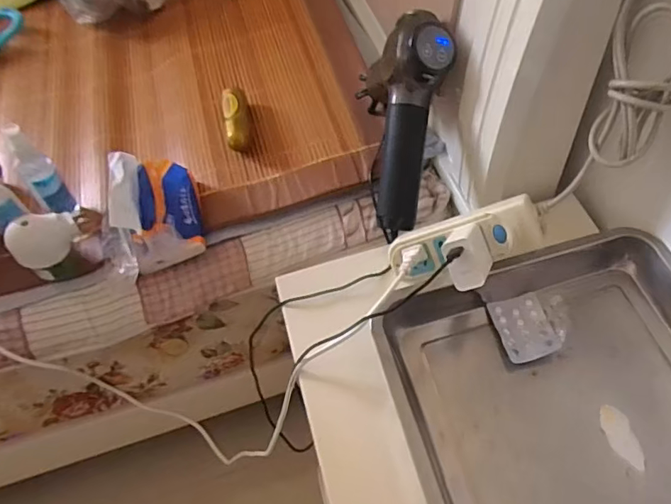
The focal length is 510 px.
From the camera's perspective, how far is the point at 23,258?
2.254ft

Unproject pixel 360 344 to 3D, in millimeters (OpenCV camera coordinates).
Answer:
(29, 96, 525)

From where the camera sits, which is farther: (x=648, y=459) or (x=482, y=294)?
(x=482, y=294)

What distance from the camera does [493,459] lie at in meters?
0.474

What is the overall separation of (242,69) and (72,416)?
0.599 m

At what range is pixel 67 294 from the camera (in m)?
0.716

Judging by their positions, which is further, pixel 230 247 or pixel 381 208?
pixel 230 247

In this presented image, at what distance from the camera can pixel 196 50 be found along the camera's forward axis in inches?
37.71

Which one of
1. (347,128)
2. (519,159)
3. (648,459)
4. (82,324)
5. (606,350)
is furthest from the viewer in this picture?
(347,128)

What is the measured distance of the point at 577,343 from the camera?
519mm

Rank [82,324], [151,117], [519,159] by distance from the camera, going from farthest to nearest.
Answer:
[151,117] → [82,324] → [519,159]

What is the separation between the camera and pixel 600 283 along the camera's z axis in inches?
21.85

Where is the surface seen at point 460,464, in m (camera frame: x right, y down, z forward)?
(0.122, 0.206, 0.473)

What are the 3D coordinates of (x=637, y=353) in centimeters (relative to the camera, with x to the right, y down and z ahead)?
(32.6, 10.9, 50.3)

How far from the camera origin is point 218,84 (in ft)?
2.880

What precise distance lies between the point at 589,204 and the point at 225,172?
0.510 meters

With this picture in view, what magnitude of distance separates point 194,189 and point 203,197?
0.74 inches

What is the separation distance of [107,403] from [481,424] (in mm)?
580

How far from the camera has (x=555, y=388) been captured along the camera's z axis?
1.648 ft

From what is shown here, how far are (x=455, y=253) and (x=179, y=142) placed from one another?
519 millimetres

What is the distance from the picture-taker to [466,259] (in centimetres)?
49.0

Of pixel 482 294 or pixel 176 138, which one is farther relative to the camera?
pixel 176 138

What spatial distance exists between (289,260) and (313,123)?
226 millimetres
